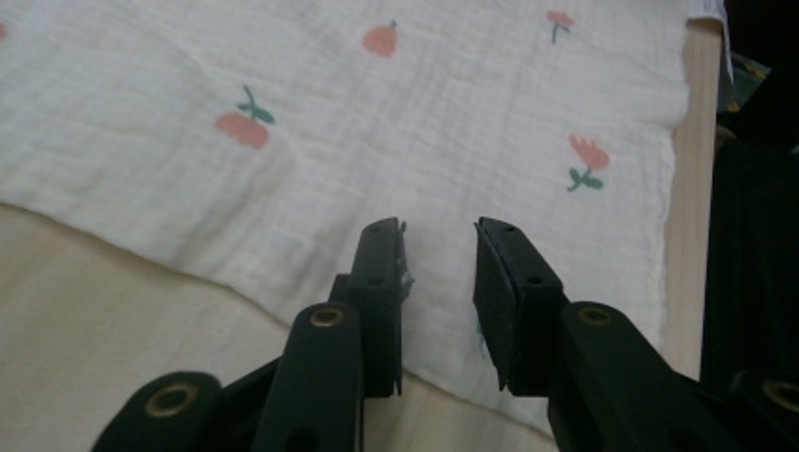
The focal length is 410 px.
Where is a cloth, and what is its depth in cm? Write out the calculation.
Pixel: (377, 121)
Edges: (49, 215), (666, 215)
Apparent size = 666 - 49 = 617 px
True size ≈ 21.4 cm
Depth = focal length * true size / apparent size = 410 * 21.4 / 617 = 14.2 cm
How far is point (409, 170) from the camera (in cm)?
14.9
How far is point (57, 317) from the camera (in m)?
0.107
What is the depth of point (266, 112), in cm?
14.8
